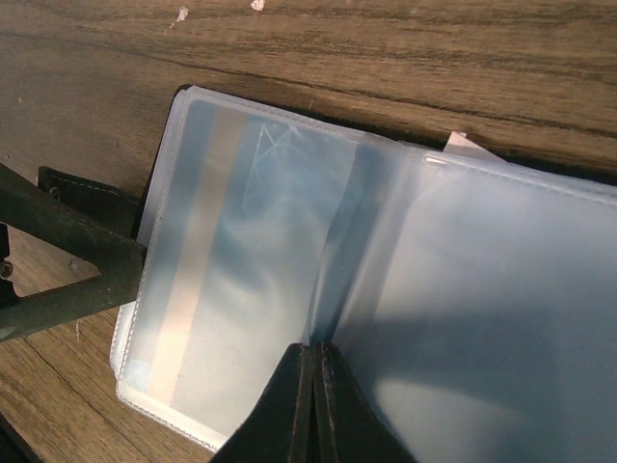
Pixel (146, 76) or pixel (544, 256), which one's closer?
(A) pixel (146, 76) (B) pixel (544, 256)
(B) pixel (544, 256)

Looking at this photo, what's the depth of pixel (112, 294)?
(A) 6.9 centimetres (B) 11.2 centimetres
(B) 11.2 centimetres

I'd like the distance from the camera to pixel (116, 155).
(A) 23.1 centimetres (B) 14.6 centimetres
(B) 14.6 centimetres

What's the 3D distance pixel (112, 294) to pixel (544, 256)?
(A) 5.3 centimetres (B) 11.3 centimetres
(B) 11.3 centimetres

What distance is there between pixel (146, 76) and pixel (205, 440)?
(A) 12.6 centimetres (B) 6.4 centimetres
(A) 12.6 centimetres

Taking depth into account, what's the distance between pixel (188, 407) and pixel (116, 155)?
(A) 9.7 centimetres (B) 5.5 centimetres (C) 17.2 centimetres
(A) 9.7 centimetres

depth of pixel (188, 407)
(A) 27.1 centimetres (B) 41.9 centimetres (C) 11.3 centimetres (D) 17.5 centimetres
(C) 11.3 centimetres

